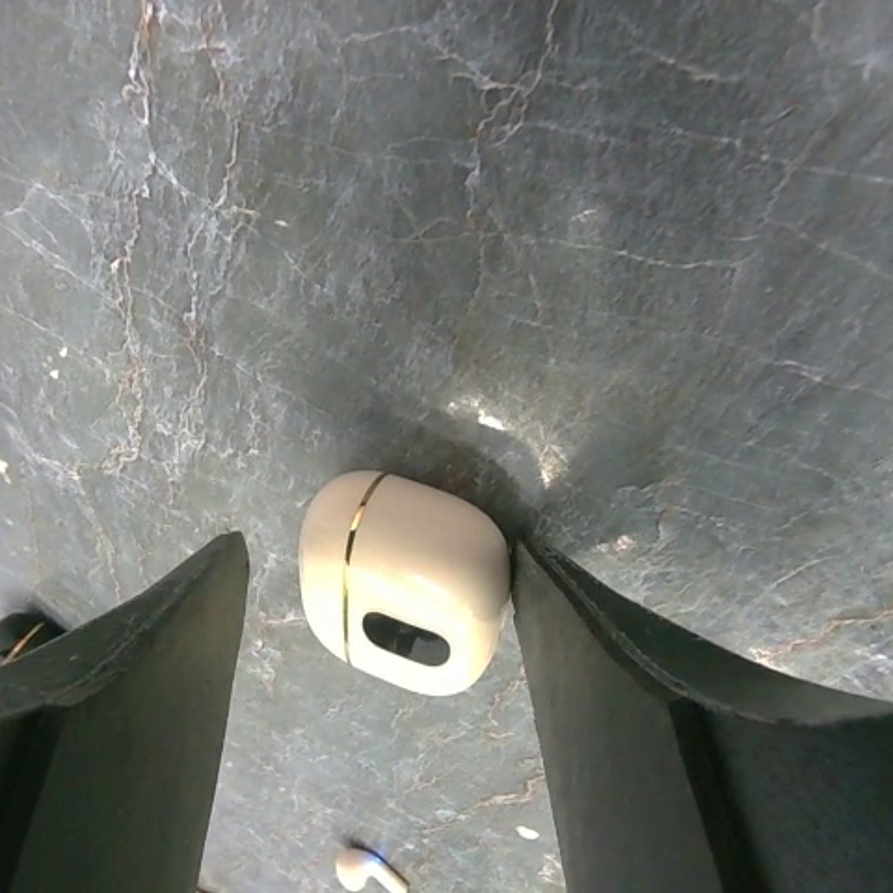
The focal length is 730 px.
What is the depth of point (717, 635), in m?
0.141
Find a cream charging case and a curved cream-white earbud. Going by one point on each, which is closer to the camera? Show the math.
Cream charging case: at (404, 566), depth ≈ 13.7 cm
Curved cream-white earbud: at (359, 866), depth ≈ 28.6 cm
Compare the depths: 13.7 < 28.6
Answer: cream charging case
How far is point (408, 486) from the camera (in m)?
0.146
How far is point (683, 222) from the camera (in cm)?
10.0
